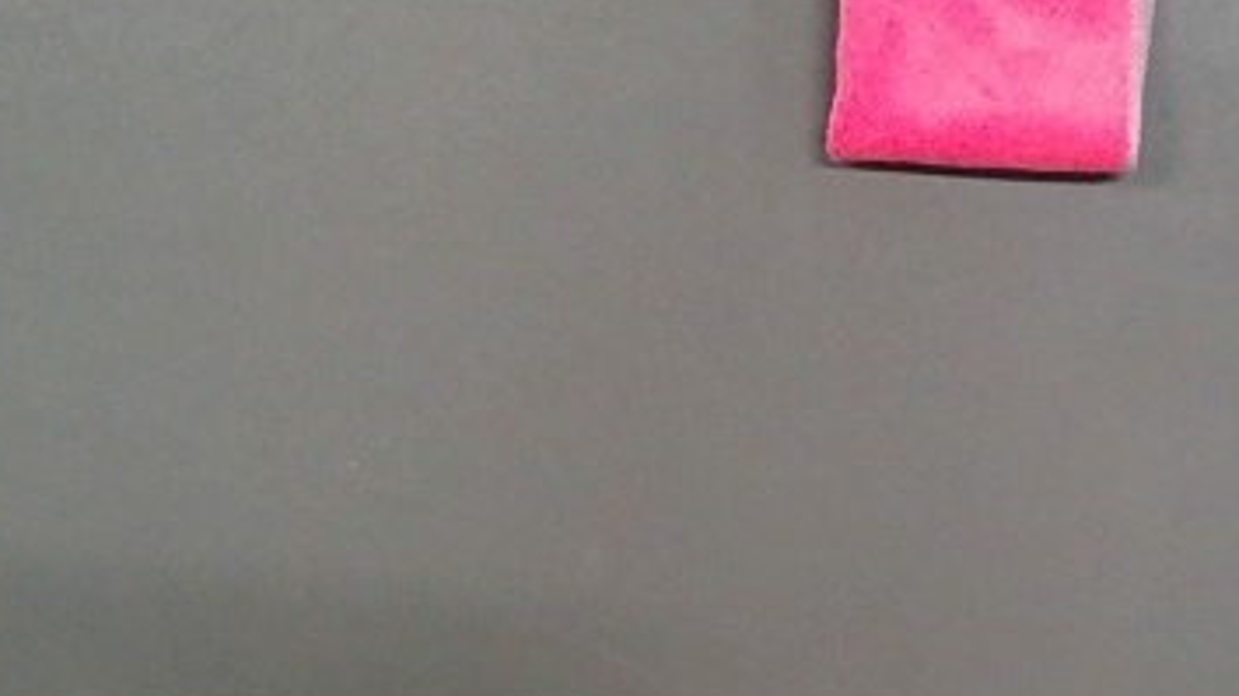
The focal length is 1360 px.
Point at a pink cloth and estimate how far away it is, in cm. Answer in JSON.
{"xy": [992, 50], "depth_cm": 52.1}
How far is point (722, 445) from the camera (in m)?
0.57
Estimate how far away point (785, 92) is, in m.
0.55
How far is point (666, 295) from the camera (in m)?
0.56
